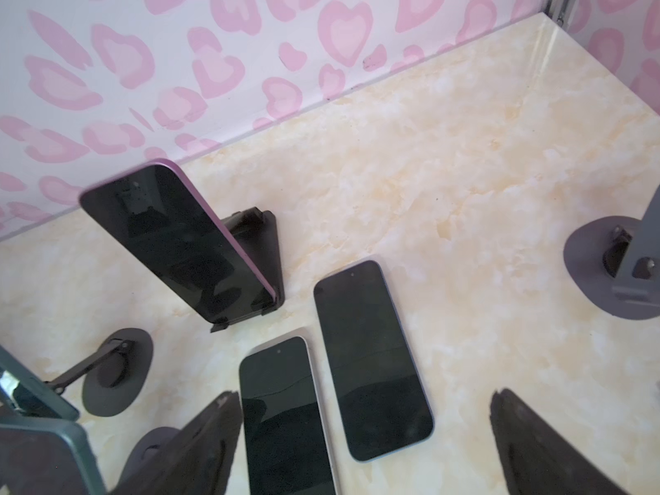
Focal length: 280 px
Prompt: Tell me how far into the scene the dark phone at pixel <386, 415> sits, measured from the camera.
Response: roughly 220 mm

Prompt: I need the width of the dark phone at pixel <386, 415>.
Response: roughly 69 mm

